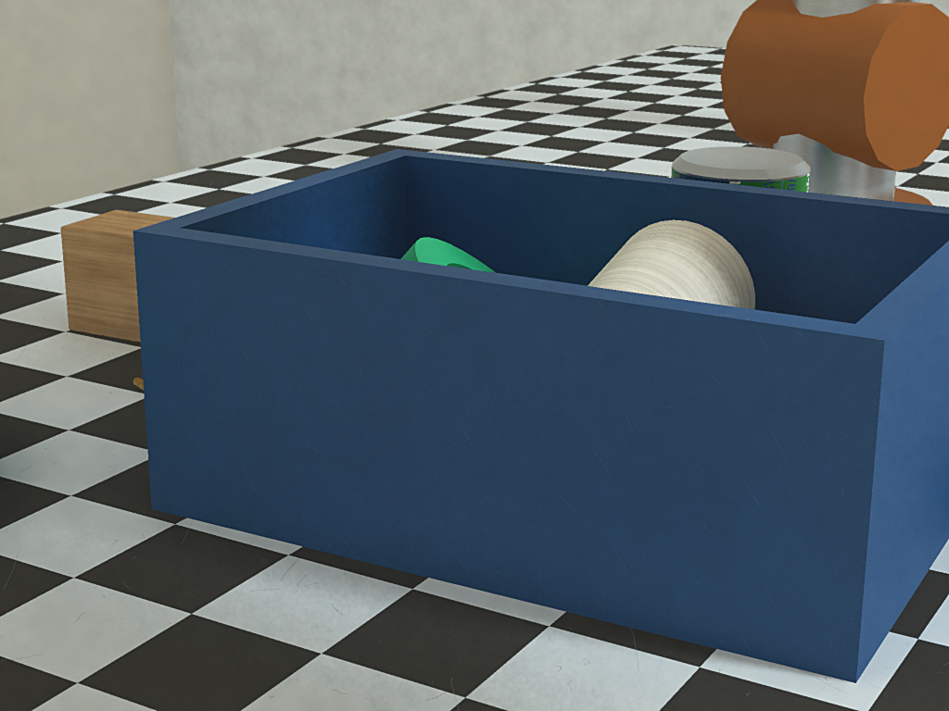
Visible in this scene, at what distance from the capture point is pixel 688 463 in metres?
0.540

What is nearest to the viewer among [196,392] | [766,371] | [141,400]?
[766,371]

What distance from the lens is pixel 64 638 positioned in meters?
0.562

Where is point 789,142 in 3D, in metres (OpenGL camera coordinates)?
(0.207, 0.141, -1.050)

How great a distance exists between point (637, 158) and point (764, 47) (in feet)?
1.206

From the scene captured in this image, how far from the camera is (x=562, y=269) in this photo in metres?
0.757

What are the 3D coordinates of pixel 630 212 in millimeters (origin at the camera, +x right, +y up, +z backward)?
(72, 66, -732)

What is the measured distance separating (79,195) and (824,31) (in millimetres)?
3214

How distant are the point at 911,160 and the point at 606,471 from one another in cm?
55.7

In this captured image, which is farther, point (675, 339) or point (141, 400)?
point (141, 400)

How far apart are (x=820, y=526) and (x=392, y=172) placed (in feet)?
1.077

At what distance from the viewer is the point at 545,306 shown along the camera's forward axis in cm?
55.0

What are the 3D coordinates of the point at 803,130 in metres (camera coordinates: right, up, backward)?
(0.213, 0.146, -1.033)

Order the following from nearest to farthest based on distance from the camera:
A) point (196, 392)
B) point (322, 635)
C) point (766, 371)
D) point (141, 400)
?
point (766, 371), point (322, 635), point (196, 392), point (141, 400)

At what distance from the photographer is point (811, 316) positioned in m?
0.703

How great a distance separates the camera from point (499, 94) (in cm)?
175.0

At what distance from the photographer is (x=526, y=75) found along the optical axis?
3.673 m

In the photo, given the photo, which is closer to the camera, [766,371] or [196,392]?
[766,371]

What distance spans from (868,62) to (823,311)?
1.098 ft

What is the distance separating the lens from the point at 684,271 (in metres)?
0.654

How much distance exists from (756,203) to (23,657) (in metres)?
0.361

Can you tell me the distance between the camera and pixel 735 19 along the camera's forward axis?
338.1 cm
